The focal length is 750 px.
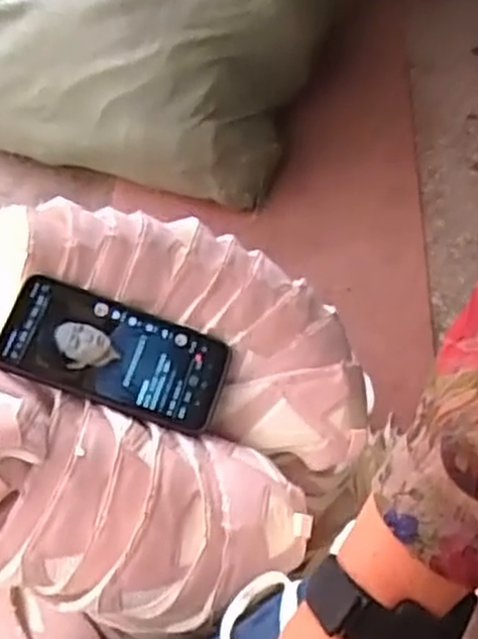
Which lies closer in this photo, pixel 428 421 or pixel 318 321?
pixel 428 421

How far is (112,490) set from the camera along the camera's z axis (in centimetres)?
51.8

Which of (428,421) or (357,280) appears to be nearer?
(428,421)

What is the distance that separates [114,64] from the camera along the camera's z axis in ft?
3.572

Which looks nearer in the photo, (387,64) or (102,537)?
(102,537)

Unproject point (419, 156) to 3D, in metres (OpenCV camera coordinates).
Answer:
(0.326, -0.294, 1.342)

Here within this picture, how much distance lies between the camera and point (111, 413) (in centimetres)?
56.5

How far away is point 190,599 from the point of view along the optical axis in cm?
53.5

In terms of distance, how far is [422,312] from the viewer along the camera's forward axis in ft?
3.765

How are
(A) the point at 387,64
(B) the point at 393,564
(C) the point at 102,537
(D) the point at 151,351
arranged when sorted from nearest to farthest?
1. (B) the point at 393,564
2. (C) the point at 102,537
3. (D) the point at 151,351
4. (A) the point at 387,64

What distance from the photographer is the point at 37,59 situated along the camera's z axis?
1.162 metres

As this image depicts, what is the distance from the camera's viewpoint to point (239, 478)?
1.806 feet

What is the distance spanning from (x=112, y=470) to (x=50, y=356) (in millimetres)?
103

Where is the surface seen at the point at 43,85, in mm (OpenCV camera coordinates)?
(-295, -357, 1172)

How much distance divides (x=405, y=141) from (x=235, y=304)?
85.6 centimetres

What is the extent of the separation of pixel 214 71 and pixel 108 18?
0.169 meters

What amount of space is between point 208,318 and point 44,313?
127 millimetres

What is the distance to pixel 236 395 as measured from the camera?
0.617m

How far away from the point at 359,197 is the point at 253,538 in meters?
0.849

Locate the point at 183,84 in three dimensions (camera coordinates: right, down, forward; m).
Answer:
(-0.079, -0.338, 1.092)

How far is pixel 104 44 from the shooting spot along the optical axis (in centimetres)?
112.6

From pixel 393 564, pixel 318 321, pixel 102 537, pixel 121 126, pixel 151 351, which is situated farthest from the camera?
pixel 121 126

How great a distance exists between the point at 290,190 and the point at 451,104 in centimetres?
42.6
